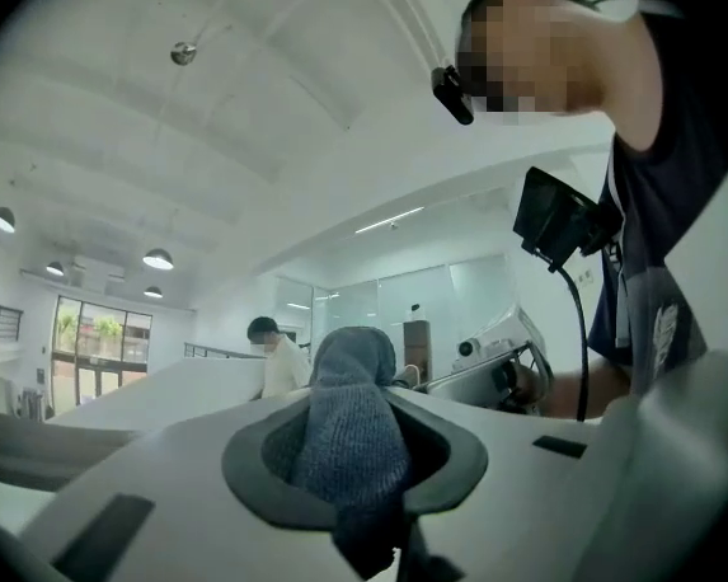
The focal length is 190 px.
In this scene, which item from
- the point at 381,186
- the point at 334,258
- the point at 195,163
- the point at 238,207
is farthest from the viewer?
the point at 334,258

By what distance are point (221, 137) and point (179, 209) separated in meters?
1.798

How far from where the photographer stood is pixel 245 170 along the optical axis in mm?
2363

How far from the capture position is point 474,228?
110.36 inches

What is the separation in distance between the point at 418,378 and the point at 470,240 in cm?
268.8

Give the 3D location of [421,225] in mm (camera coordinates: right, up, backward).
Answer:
(1013, 1150, -3243)

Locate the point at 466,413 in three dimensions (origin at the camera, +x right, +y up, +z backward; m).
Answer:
(0.050, -0.058, -0.077)

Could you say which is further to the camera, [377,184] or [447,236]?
[447,236]

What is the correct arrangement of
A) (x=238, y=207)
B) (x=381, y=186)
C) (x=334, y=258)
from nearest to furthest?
(x=381, y=186), (x=238, y=207), (x=334, y=258)

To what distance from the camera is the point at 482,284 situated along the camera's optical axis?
8.924ft

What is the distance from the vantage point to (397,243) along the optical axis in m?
3.443

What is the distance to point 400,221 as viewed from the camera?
3.451m

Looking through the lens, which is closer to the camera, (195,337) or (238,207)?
(238,207)

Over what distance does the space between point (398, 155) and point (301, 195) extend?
1.194 m

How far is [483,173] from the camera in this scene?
1.073 m

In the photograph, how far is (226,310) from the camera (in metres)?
3.281

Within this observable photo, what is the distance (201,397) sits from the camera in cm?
113.0

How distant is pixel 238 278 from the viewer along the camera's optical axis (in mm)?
2786

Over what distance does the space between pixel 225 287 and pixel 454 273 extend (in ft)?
13.510

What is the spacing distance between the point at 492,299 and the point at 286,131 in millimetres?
3748

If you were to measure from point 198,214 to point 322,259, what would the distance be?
270.4 centimetres

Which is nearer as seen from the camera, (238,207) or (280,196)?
(280,196)

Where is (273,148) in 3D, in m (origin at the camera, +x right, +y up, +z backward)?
(-1.268, 2.089, -2.228)
